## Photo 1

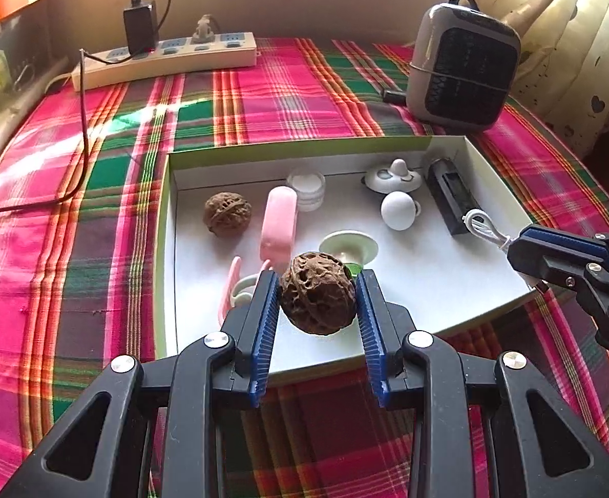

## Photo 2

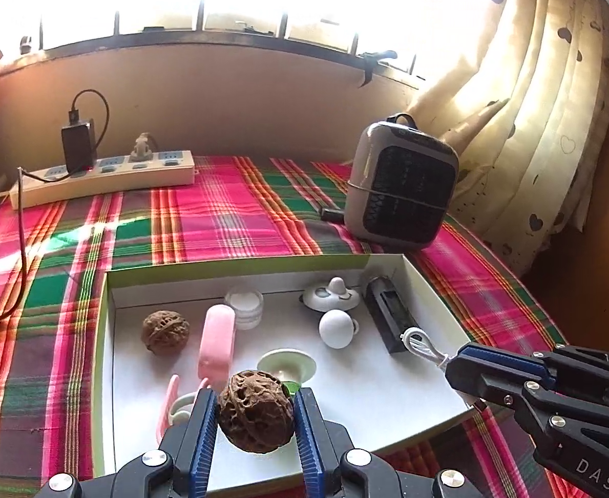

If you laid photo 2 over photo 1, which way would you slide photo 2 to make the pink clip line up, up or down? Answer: Up.
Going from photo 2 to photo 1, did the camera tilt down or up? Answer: Down.
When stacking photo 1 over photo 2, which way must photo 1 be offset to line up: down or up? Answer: Down.
